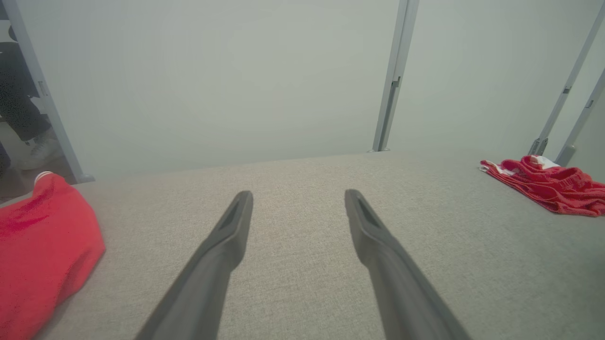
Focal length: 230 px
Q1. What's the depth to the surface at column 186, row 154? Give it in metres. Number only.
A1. 0.715

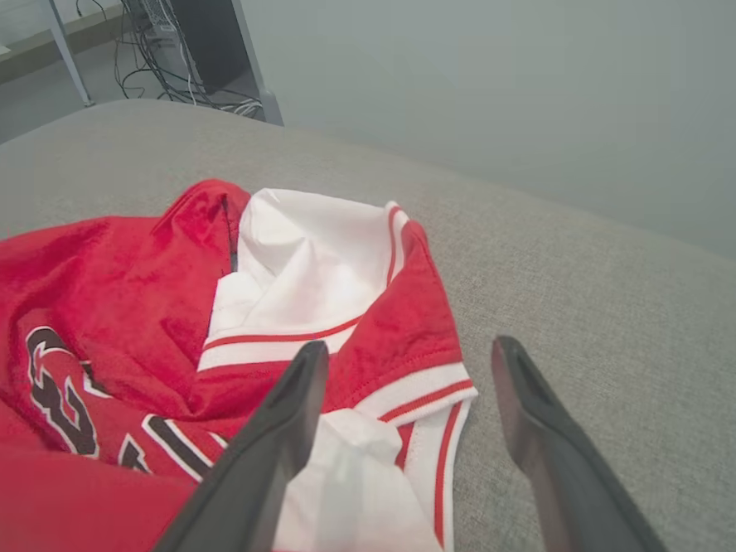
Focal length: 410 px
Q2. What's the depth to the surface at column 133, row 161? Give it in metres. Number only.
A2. 0.409

